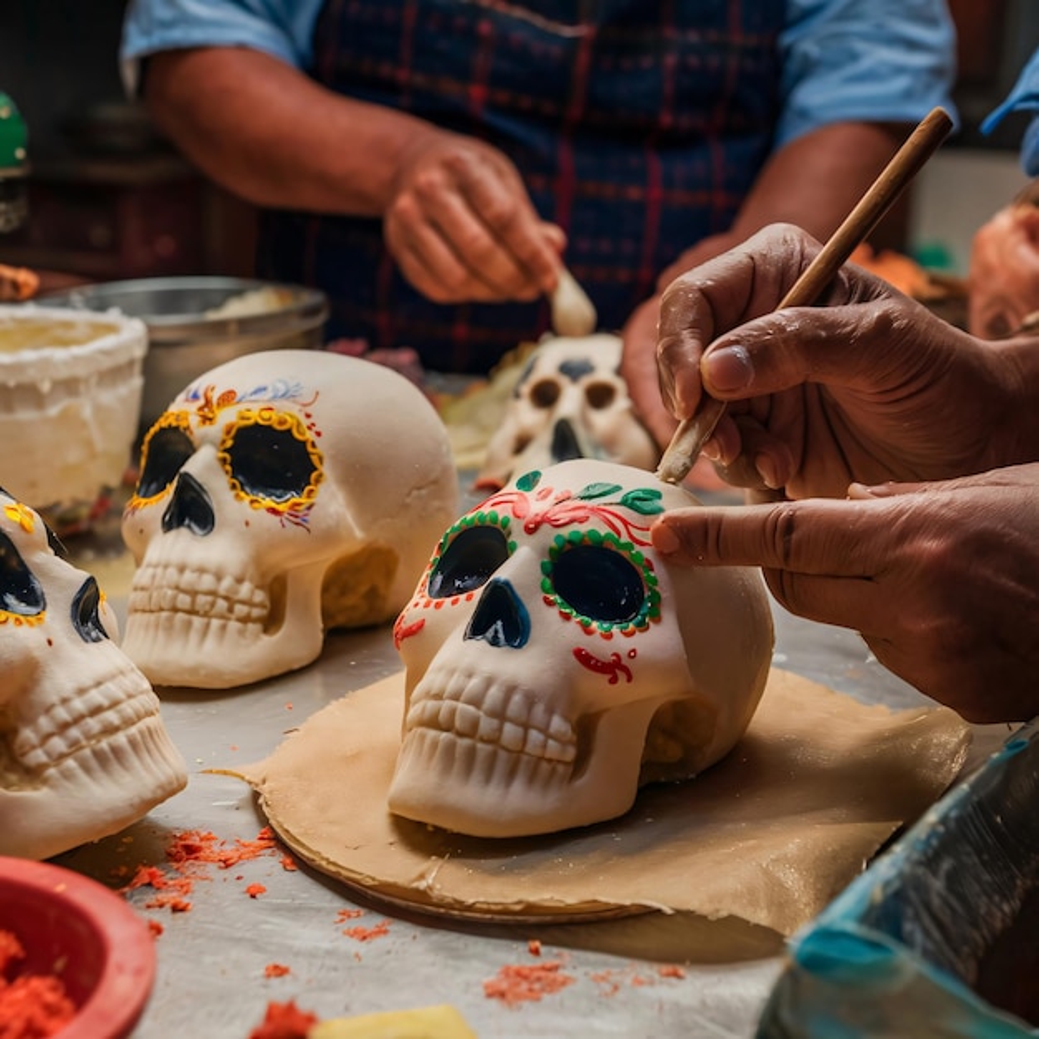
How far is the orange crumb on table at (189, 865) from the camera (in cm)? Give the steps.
Endpoints: (151, 908), (265, 827)
True size ≈ 4.4 cm
Apparent size = √((265 − 151)² + (908 − 827)²) = 140 px
Focal length ≈ 1490 px
Distance from the camera = focal length × true size ÷ apparent size = 1490 × 4.4 ÷ 140 = 46.8 cm
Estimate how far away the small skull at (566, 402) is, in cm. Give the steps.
Endpoints: (485, 456), (658, 456)
True size ≈ 10.2 cm
Apparent size = 658 − 485 = 173 px
Distance from the camera = focal length × true size ÷ apparent size = 1490 × 10.2 ÷ 173 = 87.8 cm
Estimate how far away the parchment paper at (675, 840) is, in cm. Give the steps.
Endpoints: (234, 771), (922, 813)
True size ≈ 21.9 cm
Apparent size = √((922 − 234)² + (813 − 771)²) = 689 px
Distance from the camera = focal length × true size ÷ apparent size = 1490 × 21.9 ÷ 689 = 47.4 cm
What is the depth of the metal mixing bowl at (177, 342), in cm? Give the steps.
Endpoints: (38, 301), (327, 315)
True size ≈ 16.7 cm
Apparent size = √((327 − 38)² + (315 − 301)²) = 289 px
Distance from the camera = focal length × true size ÷ apparent size = 1490 × 16.7 ÷ 289 = 86.1 cm
